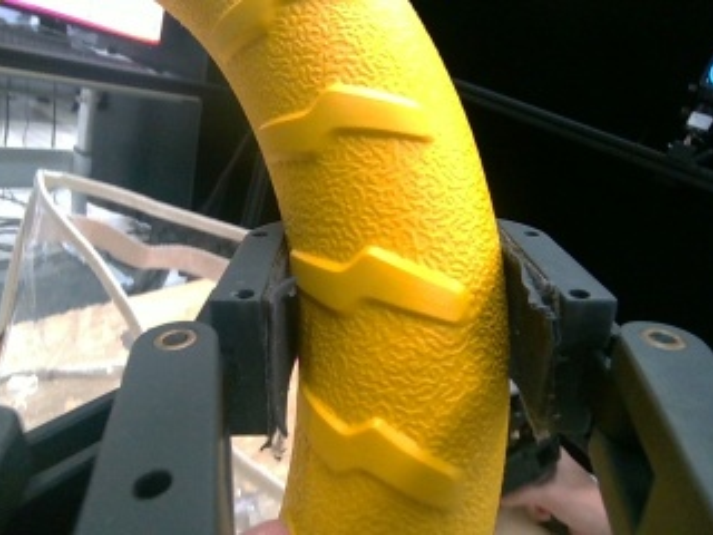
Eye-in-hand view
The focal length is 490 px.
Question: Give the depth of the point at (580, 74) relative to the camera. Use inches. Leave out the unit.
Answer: 44.4

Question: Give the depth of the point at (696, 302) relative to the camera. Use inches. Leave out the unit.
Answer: 43.2

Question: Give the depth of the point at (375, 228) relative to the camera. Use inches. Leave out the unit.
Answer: 3.3

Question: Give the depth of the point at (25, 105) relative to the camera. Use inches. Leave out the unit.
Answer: 71.9

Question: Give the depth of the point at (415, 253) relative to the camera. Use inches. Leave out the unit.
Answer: 3.3

